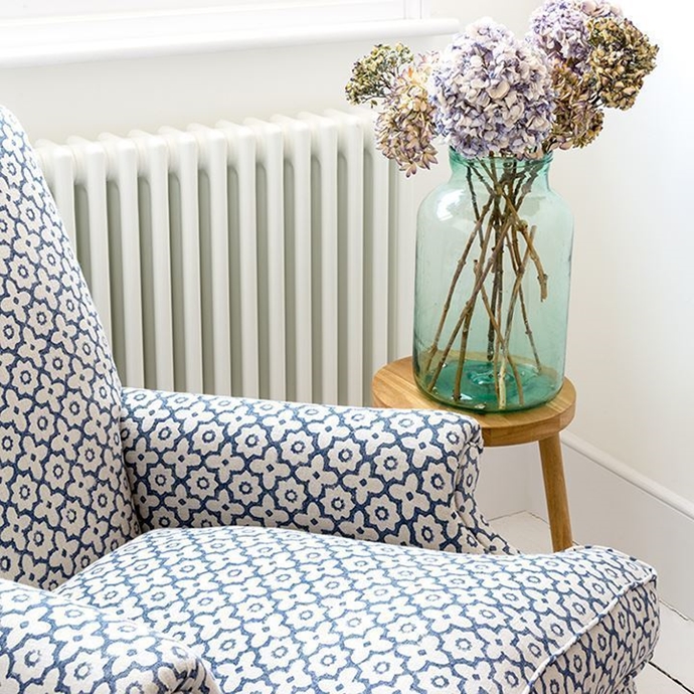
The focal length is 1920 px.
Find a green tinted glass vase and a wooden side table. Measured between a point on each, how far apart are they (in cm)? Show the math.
Green tinted glass vase: at (492, 286), depth ≈ 286.9 cm
Wooden side table: at (500, 431), depth ≈ 283.8 cm
Difference in the image plane ≈ 21.7 cm
Depth difference = 286.9 − 283.8 = 3.1 cm
Total distance = √(difference in the image plane² + depth difference²) = √(21.7² + 3.1²) = 21.9 cm
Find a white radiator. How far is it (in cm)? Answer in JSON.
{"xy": [238, 253], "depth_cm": 319.7}
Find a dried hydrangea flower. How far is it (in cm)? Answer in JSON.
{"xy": [492, 94], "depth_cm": 262.1}
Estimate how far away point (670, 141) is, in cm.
321.8
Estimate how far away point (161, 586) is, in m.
2.403
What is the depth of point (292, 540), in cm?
250.2
